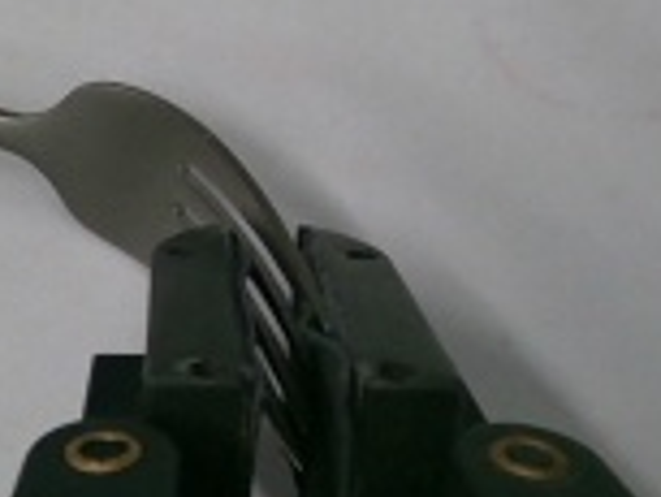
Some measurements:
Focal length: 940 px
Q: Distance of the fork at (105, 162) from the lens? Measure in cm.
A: The camera is separated from the fork at (105, 162) by 11.7 cm.
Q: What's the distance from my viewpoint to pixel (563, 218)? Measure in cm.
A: Pixel (563, 218) is at a depth of 11.9 cm.
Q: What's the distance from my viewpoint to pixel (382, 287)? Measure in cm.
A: From the lens, pixel (382, 287) is about 8.6 cm away.
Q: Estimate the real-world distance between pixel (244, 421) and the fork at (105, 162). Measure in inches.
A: Going straight from pixel (244, 421) to the fork at (105, 162) covers 2.2 in.
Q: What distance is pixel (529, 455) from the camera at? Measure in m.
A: In this image, the depth of pixel (529, 455) is roughly 0.072 m.
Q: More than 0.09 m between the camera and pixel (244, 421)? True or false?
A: false
